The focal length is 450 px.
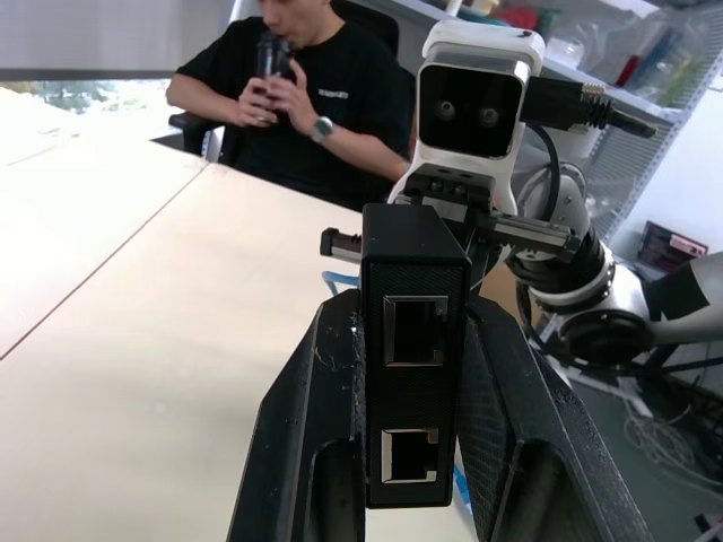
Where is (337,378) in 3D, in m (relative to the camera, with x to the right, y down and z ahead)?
(-0.004, 0.015, 0.065)

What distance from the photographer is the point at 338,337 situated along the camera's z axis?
2.96 inches

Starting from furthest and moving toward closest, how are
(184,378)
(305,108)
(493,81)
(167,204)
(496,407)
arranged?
(305,108), (167,204), (184,378), (493,81), (496,407)

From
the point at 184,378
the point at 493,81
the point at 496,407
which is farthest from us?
the point at 184,378

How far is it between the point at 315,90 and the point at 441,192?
0.852m

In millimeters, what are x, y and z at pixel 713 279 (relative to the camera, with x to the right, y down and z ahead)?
(246, 4, 306)

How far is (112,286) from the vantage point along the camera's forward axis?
14.16 inches

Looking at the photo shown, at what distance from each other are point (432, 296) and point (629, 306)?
11.60 inches

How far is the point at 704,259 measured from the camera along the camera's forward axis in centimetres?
32.3

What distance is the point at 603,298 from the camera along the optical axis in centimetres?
31.2

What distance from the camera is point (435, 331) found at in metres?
0.082

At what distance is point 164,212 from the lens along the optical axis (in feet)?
1.629

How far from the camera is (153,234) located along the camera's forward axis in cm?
44.8

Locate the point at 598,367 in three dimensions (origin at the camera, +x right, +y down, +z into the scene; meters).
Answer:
(0.178, 0.071, 0.332)

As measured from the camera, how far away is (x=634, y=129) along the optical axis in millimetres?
168

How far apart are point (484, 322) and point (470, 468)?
0.025 m

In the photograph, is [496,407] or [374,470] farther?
[374,470]

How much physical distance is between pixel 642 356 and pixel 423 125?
0.371 m

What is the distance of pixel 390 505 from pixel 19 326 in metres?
0.307

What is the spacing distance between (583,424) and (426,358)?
2.9 cm

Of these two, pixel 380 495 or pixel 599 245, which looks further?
pixel 599 245

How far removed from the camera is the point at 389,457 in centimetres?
9.1

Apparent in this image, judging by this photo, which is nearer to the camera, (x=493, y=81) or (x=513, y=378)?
(x=513, y=378)
